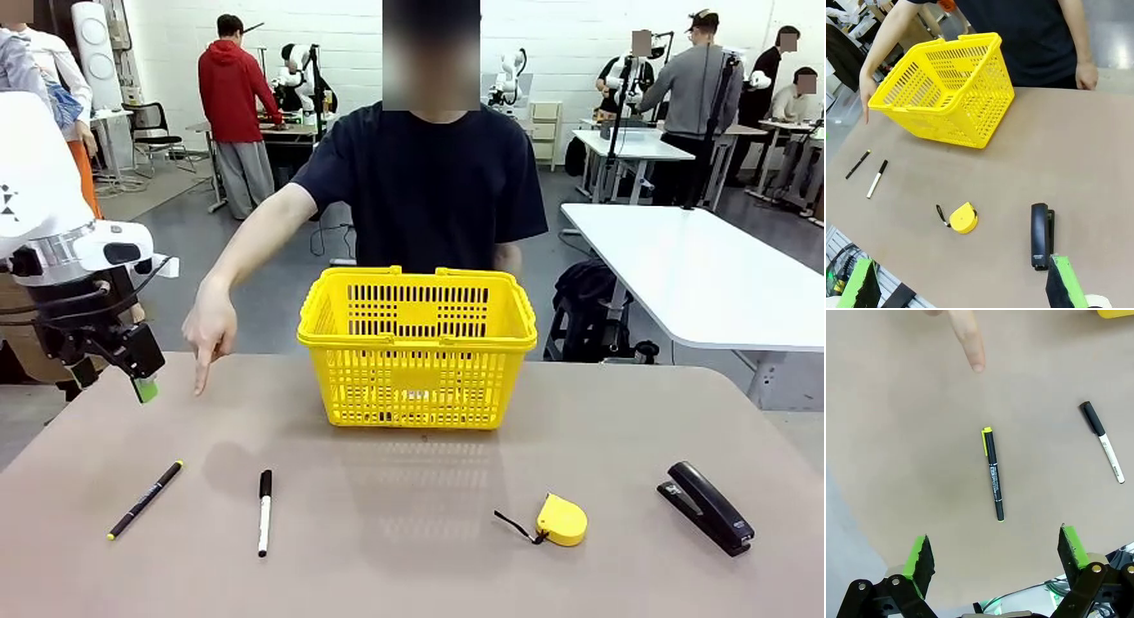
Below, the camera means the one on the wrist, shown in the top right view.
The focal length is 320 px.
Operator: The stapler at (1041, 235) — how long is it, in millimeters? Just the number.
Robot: 120
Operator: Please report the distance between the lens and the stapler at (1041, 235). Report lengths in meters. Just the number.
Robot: 0.526
